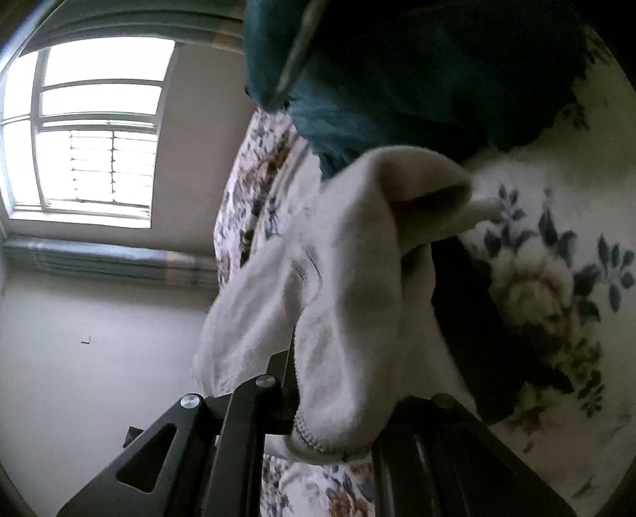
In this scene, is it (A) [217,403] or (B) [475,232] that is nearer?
(A) [217,403]

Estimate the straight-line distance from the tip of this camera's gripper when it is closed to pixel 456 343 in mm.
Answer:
135

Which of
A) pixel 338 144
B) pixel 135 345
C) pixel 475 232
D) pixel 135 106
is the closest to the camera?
pixel 475 232

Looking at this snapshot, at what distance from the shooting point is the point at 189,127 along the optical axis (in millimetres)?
949

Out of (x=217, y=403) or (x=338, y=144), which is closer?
(x=217, y=403)

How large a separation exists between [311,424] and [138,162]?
1802 mm

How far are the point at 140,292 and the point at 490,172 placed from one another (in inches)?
101.00

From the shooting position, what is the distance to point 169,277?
6.392 ft

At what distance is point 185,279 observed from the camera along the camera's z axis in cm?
202.5

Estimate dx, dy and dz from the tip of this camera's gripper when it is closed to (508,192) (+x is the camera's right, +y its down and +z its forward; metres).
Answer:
(0.194, -0.114, 0.053)

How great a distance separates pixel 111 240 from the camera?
4.798ft

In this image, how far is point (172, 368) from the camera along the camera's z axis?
1.727 meters

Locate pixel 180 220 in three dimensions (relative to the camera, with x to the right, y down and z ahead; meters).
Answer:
(-0.930, -0.334, 1.472)

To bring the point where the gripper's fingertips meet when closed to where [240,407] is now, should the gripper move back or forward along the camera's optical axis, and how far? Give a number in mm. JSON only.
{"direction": "back", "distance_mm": 60}

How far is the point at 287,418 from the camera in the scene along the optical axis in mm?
75

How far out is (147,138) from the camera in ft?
3.537

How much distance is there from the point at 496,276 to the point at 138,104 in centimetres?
159.8

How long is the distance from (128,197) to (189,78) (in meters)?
1.130

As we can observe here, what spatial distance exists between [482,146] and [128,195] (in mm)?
2036

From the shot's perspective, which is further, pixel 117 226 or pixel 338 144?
pixel 117 226

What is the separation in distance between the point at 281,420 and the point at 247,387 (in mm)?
18

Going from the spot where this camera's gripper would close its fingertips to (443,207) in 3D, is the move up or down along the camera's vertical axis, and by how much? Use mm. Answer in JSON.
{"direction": "up", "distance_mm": 62}

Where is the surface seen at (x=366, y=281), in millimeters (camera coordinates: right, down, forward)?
(15, 4, 73)

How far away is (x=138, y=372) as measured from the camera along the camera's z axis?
152.9 cm

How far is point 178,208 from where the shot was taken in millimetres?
1378

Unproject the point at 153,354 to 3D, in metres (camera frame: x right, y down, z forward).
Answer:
(-1.413, 0.748, 1.695)

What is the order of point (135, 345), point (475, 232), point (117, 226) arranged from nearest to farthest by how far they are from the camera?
point (475, 232)
point (117, 226)
point (135, 345)
